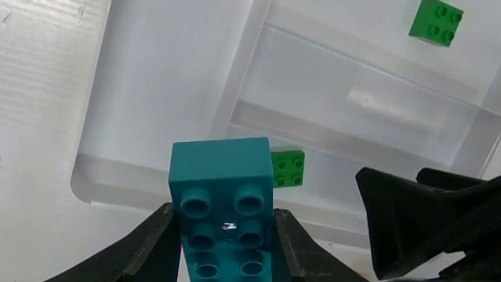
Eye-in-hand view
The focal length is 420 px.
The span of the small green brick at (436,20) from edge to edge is 4 cm.
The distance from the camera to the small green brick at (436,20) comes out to 35 cm.
